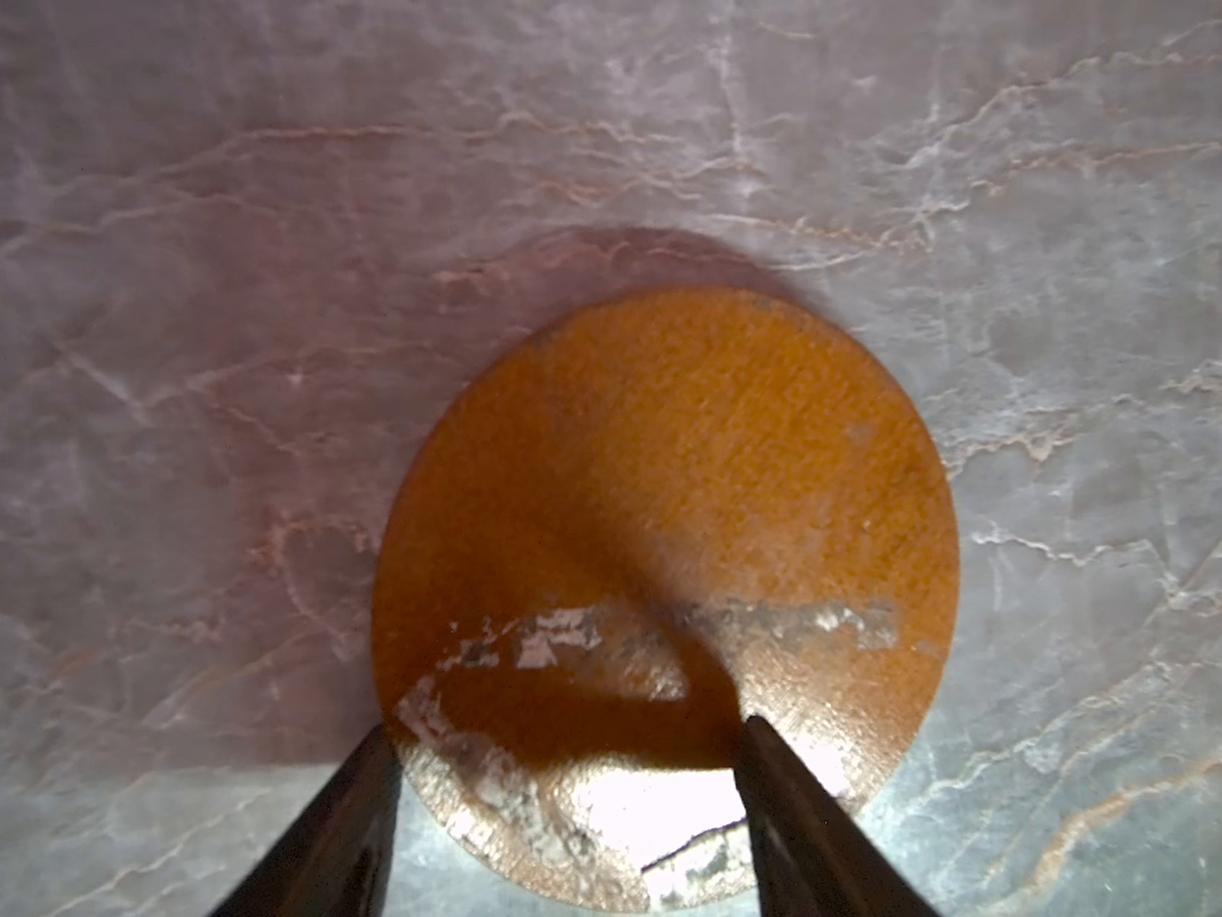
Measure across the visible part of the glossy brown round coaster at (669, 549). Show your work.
True size ~ 11.0 cm
Edge pixels: (408, 775), (917, 415)
Size in the image = sqrt((917 - 408)**2 + (775 - 415)**2) = 623 px
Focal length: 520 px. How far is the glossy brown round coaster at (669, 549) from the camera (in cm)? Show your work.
Distance = focal length * true size / size in the image = 520 * 11.0 / 623 = 9.2 cm
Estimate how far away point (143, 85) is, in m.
0.082
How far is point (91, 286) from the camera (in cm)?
8.4
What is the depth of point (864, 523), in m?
0.095
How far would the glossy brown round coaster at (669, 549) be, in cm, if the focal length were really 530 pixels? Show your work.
Distance = focal length * true size / size in the image = 530 * 11.0 / 623 = 9.4 cm
